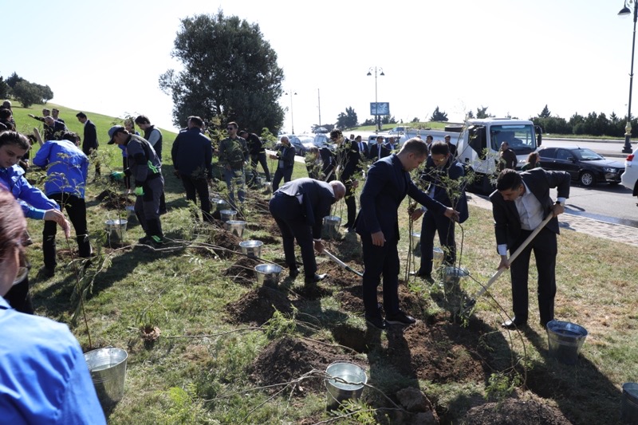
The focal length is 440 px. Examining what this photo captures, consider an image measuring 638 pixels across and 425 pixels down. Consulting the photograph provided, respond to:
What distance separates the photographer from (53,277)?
5.37m

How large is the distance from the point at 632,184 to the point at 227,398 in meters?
12.7

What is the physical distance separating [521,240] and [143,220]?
17.5ft

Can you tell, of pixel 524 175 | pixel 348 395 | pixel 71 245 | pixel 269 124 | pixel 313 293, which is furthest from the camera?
pixel 269 124

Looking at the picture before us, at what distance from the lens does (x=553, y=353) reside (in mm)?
3961

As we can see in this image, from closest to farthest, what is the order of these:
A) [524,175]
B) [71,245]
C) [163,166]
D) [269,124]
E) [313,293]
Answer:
[524,175] → [313,293] → [71,245] → [163,166] → [269,124]

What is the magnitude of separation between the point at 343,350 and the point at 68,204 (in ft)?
11.4

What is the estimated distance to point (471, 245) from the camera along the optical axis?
7.81 meters

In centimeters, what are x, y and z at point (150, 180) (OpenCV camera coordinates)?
(-251, -48, 649)

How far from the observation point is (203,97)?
64.0 ft

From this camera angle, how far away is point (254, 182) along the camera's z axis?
11617 mm

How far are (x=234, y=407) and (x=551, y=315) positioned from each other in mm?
3368

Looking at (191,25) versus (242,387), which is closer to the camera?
(242,387)

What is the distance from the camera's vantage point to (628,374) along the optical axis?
3789 mm

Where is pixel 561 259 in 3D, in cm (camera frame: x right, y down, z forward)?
(387, 75, 693)

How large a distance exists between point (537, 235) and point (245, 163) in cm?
611

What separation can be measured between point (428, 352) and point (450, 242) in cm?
213

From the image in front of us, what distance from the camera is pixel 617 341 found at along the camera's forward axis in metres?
4.36

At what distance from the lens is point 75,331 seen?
4184 mm

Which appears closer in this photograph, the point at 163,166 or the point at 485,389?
the point at 485,389

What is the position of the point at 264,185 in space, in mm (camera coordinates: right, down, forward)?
(-1523, -756, 12141)

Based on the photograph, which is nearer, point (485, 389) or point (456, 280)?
point (485, 389)

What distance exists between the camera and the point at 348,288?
5.49 m
